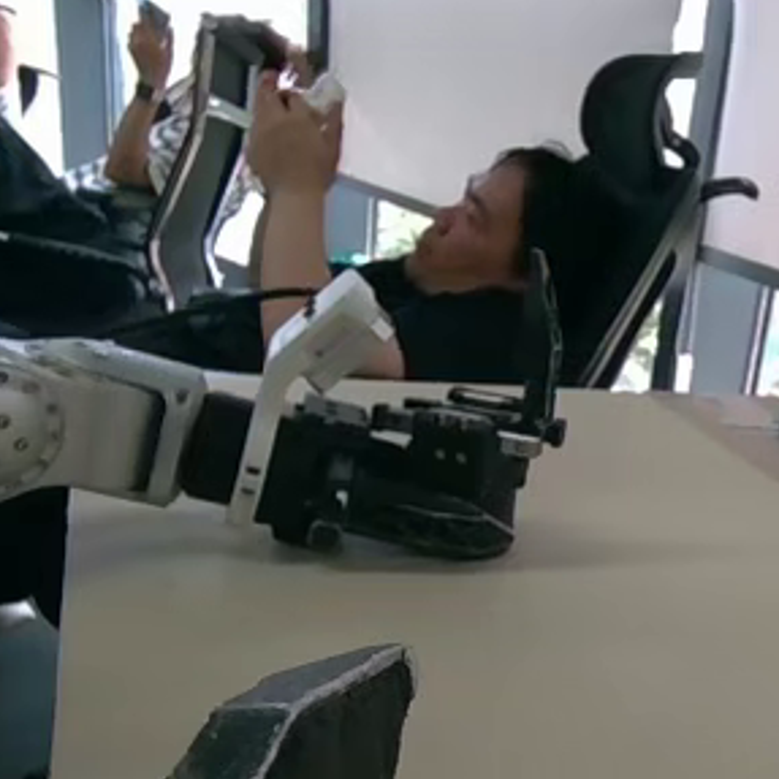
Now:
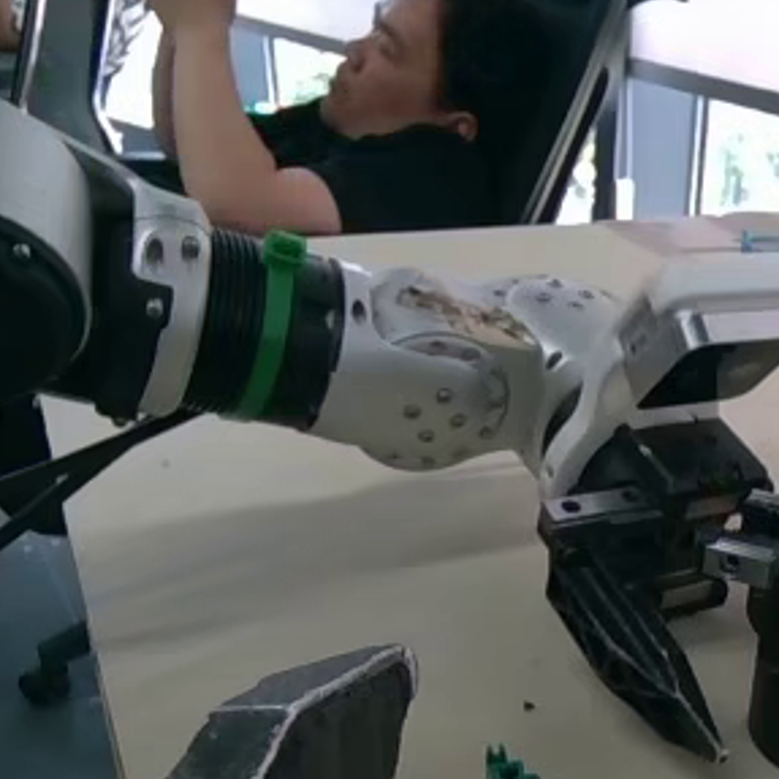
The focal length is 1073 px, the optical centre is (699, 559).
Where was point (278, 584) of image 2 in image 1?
hidden
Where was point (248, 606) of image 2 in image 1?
hidden
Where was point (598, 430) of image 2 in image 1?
moved
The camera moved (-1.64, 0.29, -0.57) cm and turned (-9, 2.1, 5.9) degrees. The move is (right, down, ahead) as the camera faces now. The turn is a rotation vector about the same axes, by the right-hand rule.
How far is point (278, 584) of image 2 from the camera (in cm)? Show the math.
In image 1: hidden, so can't triangulate
Depth by eye ≈ 34.3 cm
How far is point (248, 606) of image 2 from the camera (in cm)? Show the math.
In image 1: hidden, so can't triangulate
Depth by eye ≈ 33.0 cm
